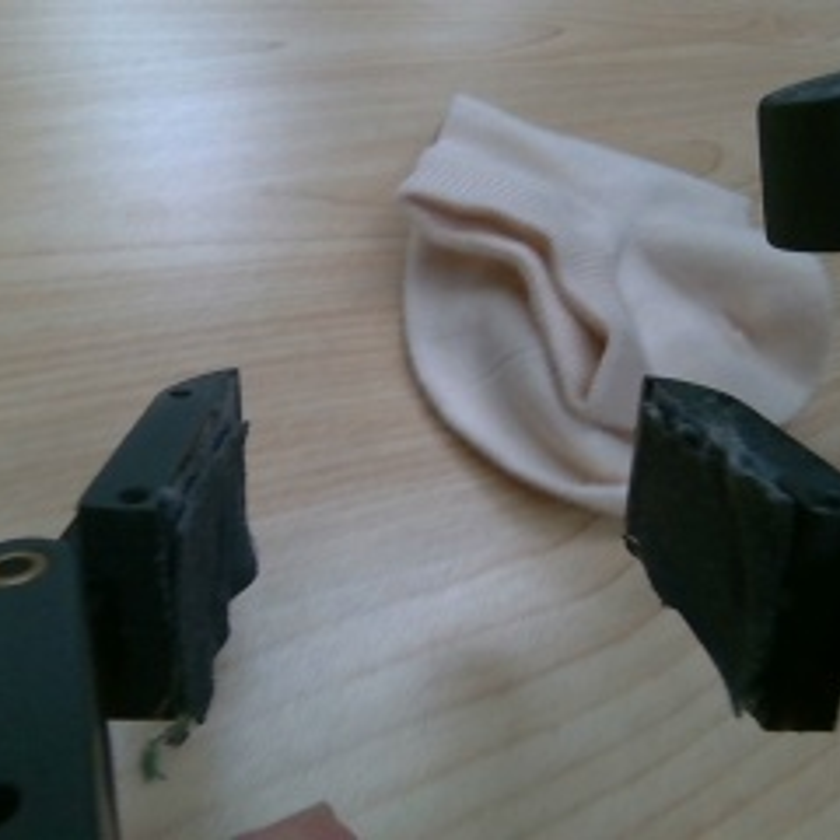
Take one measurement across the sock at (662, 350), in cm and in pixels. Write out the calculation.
True size: about 8.9 cm
Edge pixels: (408, 258), (803, 401)
Size in pixels = sqrt((803 - 408)^2 + (401 - 258)^2) = 420 px
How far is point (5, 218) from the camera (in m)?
0.152
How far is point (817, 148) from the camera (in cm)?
10.5
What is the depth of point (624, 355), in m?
0.133
